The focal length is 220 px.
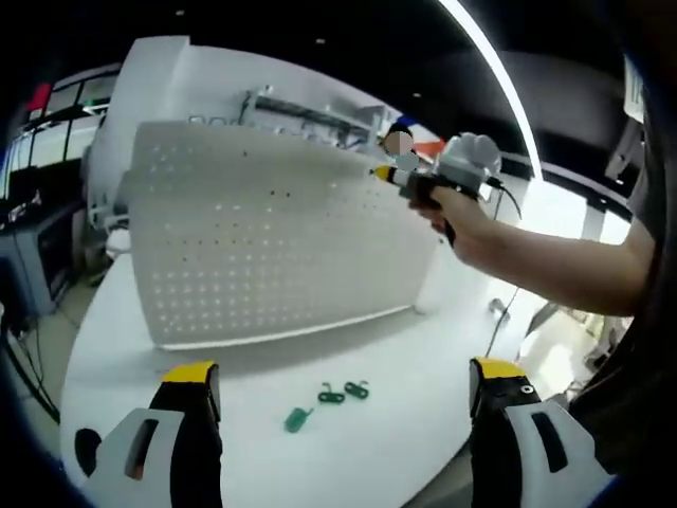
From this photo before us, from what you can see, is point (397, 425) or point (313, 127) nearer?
point (397, 425)

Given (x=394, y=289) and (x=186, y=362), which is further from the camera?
(x=394, y=289)

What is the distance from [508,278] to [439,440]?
0.277 metres

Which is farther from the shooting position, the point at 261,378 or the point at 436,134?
the point at 436,134

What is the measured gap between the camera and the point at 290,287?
0.399 meters

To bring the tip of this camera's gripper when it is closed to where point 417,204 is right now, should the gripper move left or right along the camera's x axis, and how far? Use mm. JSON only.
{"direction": "right", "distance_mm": 111}

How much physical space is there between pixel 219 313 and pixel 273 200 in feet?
0.691

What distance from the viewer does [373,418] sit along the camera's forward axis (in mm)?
290

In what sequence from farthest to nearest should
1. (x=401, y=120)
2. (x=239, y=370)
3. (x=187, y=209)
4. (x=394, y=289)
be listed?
(x=401, y=120) > (x=394, y=289) > (x=239, y=370) > (x=187, y=209)

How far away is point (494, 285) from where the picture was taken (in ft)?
3.644

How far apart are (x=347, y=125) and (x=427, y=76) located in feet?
4.254

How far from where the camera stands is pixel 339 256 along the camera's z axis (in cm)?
43.3

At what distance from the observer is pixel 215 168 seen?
0.250m

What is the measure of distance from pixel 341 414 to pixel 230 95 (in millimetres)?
2944

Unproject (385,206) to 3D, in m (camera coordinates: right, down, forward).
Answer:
(0.090, -0.107, 0.449)

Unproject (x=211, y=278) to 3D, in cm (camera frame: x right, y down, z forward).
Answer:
(-20.3, 3.1, 30.7)

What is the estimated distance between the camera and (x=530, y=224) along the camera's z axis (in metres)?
3.786

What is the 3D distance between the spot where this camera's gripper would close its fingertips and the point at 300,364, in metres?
0.299

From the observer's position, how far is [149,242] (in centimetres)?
22.9

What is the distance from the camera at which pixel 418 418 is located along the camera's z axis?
11.60 inches

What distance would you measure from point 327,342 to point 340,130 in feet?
10.038

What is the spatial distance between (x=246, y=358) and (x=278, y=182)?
11.99 inches

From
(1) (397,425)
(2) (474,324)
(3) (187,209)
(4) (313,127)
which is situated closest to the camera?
(3) (187,209)

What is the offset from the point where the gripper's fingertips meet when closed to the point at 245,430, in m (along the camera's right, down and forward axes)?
(-0.130, 0.186, 0.098)

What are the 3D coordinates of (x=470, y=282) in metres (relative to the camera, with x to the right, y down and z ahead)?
(0.679, 0.122, 1.050)

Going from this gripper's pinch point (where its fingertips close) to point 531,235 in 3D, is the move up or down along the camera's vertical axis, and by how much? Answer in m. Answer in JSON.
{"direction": "up", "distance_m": 0.076}

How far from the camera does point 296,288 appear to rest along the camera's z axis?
16.01 inches
